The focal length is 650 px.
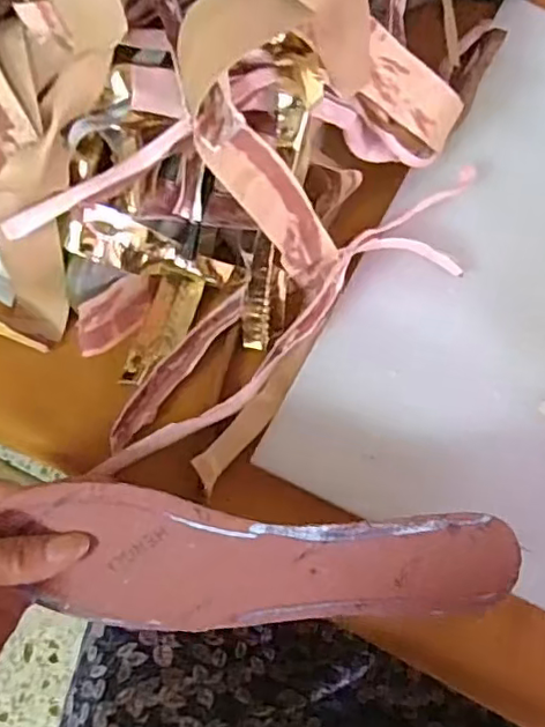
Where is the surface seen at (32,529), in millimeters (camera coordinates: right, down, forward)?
(-103, 75, 292)

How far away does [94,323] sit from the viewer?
1.124ft

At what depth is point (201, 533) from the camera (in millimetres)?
279

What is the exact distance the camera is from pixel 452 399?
36.2 cm

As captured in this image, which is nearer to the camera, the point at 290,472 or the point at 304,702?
the point at 290,472

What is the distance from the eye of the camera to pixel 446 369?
1.209 feet

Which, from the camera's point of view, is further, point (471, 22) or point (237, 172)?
point (471, 22)

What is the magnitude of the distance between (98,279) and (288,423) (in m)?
0.117

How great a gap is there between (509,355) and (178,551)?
21.8 cm

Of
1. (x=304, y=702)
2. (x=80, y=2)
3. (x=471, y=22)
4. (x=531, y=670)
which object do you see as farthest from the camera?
(x=471, y=22)

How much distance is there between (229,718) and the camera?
38.2 cm

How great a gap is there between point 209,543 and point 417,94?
252 mm

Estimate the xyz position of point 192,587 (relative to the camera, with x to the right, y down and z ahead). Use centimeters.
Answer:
(-3.5, 10.1, 28.6)

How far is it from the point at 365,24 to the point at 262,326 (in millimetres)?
147

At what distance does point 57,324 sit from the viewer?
37.4cm

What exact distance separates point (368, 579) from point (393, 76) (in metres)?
0.248

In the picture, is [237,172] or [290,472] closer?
[237,172]

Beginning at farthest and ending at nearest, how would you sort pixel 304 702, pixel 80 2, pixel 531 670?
1. pixel 304 702
2. pixel 531 670
3. pixel 80 2

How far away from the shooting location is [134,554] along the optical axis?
0.287m

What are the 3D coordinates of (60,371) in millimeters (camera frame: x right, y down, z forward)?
(-110, 8, 365)

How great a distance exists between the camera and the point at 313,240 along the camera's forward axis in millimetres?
353

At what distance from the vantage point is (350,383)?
0.363 m

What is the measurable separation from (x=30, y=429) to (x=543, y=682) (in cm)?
30.8
